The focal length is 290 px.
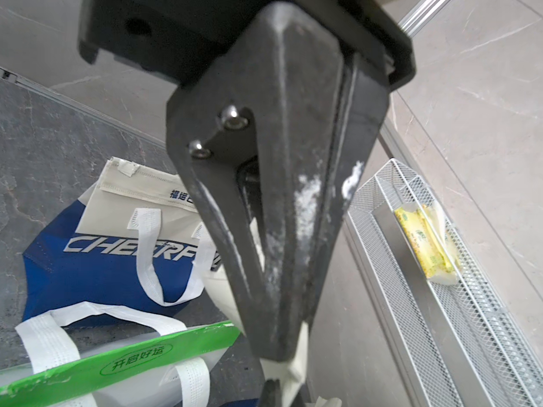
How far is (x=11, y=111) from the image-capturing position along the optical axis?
1.788ft

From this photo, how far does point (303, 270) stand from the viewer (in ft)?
0.23

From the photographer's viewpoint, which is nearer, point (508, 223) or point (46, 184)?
point (508, 223)

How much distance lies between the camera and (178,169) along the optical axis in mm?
100

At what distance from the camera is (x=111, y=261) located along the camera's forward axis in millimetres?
348

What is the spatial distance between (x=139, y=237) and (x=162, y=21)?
29.5cm

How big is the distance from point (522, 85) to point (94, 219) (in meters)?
0.71

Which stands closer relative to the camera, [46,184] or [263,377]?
[46,184]

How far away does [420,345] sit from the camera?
48.3 centimetres

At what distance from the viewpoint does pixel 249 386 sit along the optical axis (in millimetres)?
541

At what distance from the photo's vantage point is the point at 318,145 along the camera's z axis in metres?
0.07

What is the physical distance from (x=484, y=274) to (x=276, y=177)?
567 mm

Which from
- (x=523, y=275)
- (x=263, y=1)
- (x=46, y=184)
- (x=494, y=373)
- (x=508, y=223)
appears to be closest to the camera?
(x=263, y=1)

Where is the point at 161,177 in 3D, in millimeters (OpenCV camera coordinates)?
(-114, -24, 315)

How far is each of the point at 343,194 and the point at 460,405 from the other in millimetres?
570

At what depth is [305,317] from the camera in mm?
74

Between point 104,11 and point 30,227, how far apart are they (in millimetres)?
505

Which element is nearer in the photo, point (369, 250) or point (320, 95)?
point (320, 95)

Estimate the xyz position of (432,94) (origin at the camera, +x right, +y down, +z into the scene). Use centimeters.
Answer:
(36.4, -22.8, 65.9)

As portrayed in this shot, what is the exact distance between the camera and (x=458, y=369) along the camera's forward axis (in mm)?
472

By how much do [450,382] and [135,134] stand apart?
80.7 centimetres

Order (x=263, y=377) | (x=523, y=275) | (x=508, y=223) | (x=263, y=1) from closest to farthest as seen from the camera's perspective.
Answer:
(x=263, y=1)
(x=523, y=275)
(x=508, y=223)
(x=263, y=377)

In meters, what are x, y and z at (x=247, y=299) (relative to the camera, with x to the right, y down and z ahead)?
(-0.006, 0.024, 0.077)
